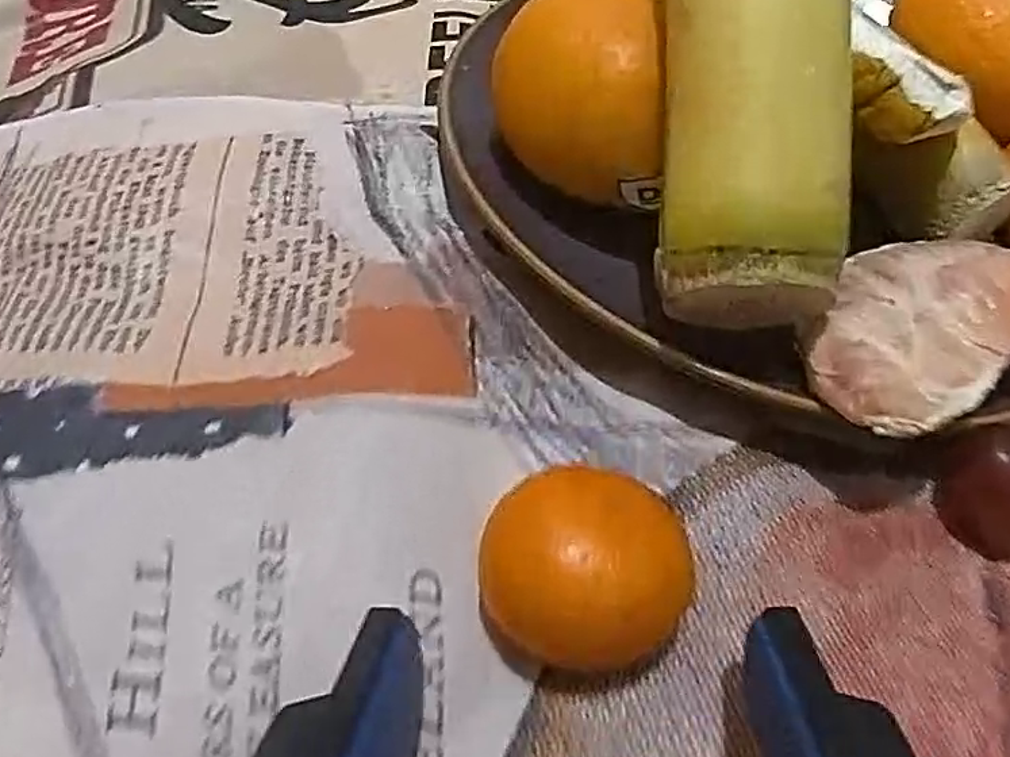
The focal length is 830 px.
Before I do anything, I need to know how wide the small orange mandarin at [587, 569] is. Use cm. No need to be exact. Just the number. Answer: 3
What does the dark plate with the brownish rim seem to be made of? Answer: Glazed ceramic
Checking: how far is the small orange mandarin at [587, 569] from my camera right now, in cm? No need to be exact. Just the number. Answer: 12
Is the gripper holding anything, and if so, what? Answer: No, the gripper's jaws are open and not holding anything.
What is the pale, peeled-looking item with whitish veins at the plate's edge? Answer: A peeled citrus fruit
